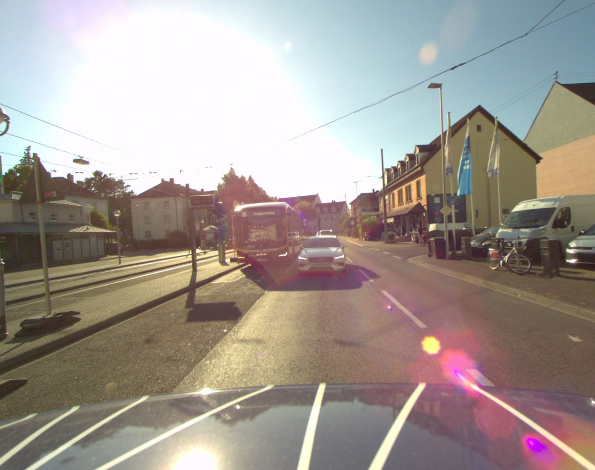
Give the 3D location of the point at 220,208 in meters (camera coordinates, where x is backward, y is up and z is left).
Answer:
(-55.13, 4.86, 13.70)

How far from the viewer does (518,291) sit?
6.73 meters

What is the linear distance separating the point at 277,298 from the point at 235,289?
2.22 metres

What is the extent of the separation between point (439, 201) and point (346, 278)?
847 inches

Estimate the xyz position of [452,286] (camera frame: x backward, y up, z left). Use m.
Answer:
(-8.31, -1.52, -4.61)

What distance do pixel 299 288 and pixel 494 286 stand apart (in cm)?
549

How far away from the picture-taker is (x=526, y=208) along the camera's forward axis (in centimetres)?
1104

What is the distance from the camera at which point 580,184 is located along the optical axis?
29.2m

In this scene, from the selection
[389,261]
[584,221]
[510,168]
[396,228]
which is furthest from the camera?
[396,228]

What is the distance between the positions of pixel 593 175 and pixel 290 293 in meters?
37.0

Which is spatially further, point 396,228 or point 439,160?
point 396,228

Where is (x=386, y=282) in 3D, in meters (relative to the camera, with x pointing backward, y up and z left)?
(-9.46, -1.55, -2.97)

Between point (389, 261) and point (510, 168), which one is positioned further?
point (510, 168)

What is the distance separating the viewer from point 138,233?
62.0m

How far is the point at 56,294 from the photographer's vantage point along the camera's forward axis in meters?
10.5

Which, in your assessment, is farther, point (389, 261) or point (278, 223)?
point (389, 261)

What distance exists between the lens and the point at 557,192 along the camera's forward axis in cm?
3221

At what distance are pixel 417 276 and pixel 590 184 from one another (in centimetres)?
3215

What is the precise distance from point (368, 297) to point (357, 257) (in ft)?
34.6

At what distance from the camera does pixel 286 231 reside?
14.3 meters

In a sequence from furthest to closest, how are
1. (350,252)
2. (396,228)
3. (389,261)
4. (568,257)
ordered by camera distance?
(396,228)
(350,252)
(389,261)
(568,257)

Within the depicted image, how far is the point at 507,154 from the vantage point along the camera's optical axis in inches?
1072

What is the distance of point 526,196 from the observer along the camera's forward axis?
2720 cm
